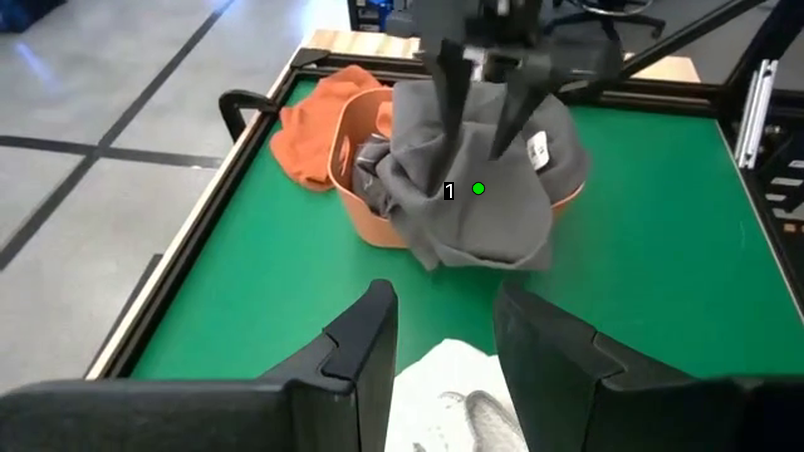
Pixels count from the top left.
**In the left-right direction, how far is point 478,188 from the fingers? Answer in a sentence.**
The side-to-side move that centers the gripper on point 478,188 is 6.1 cm right.

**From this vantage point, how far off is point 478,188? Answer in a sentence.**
The photo places point 478,188 at a depth of 41.0 cm.

